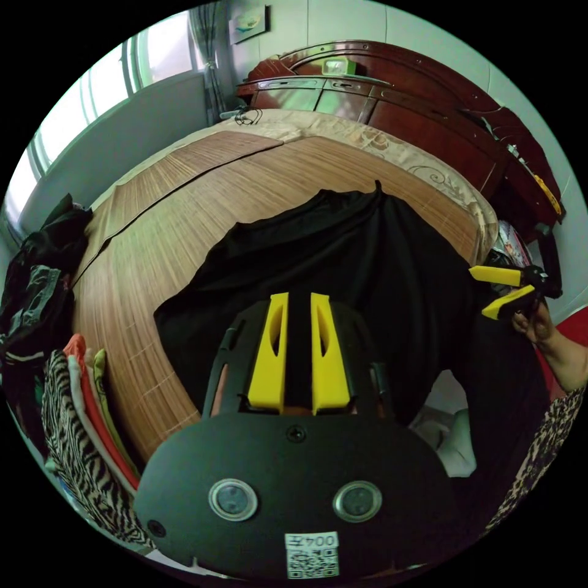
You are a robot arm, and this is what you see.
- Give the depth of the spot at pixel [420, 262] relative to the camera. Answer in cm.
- 28.7 cm
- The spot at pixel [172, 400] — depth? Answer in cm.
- 20.5 cm
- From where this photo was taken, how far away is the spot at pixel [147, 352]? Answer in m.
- 0.235 m
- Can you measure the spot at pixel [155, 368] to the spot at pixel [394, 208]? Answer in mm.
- 602 mm
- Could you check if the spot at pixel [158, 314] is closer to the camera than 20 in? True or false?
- true
